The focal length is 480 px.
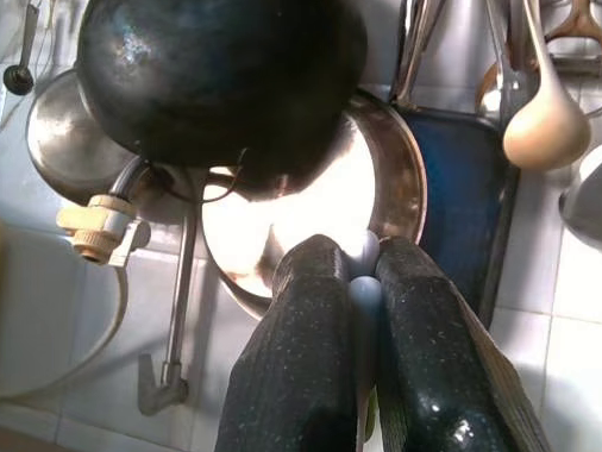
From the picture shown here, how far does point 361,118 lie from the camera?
48.3cm

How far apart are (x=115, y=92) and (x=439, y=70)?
35.4cm

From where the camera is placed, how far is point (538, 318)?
1.652ft

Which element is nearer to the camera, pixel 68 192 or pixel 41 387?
pixel 68 192

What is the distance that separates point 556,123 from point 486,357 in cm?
45.0

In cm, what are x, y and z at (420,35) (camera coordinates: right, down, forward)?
(13.4, -21.4, 52.9)

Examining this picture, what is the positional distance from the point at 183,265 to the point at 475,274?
1.097 feet

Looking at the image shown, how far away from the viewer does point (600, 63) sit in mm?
488

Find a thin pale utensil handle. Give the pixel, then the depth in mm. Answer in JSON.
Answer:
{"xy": [364, 306], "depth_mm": 77}

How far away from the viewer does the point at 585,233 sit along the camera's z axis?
1.505ft

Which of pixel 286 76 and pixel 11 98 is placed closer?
pixel 286 76

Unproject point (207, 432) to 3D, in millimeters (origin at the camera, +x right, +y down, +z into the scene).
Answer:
(-114, 253, 582)

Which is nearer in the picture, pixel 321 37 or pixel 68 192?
pixel 321 37

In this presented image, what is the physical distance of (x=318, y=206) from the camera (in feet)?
1.588

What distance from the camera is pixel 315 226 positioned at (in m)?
0.482

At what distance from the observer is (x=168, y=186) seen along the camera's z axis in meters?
0.575

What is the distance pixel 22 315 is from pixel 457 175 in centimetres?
60.3

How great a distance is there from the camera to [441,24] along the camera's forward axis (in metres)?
0.554
